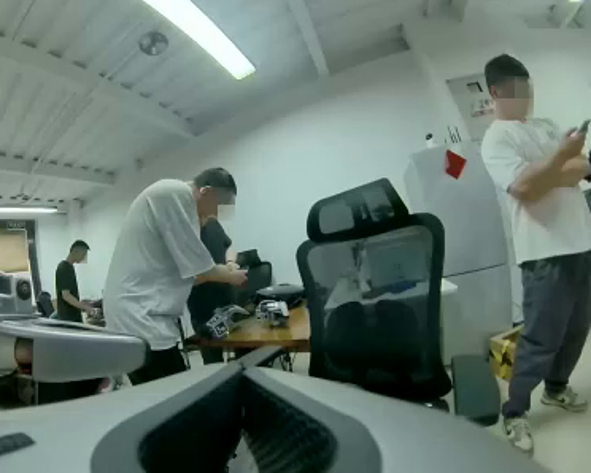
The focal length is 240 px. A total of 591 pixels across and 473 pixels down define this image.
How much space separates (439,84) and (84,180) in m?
4.416

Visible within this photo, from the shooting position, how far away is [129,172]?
9.974 ft

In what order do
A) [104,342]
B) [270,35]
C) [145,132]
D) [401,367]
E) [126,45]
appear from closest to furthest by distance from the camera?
[104,342]
[401,367]
[126,45]
[270,35]
[145,132]

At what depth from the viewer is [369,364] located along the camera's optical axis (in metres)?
0.732

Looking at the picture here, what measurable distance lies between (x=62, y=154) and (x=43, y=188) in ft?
3.760

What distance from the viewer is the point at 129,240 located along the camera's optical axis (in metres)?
0.739

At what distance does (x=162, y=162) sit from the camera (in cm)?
284.6

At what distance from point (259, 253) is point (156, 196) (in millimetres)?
1690

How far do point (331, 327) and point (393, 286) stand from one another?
0.249 metres

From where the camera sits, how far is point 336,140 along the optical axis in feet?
7.296

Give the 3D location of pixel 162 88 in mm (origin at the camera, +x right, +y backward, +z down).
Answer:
(-1226, -1908, -1502)

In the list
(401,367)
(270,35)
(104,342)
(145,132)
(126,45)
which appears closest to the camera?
(104,342)

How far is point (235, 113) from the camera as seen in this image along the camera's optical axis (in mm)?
2530

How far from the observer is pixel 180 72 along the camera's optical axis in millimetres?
1806

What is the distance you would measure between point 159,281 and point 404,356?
0.859 meters

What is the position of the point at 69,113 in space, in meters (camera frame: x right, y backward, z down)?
(-2.222, -1.613, -1.338)

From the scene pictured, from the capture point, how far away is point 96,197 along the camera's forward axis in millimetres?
3359

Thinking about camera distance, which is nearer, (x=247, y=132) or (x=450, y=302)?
(x=450, y=302)

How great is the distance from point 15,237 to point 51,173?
6.190 feet

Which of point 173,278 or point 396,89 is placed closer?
point 173,278

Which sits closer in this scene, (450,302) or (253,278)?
(450,302)

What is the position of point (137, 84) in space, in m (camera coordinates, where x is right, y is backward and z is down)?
(-1.403, -1.726, -1.478)

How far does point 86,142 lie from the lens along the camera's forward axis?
2139mm
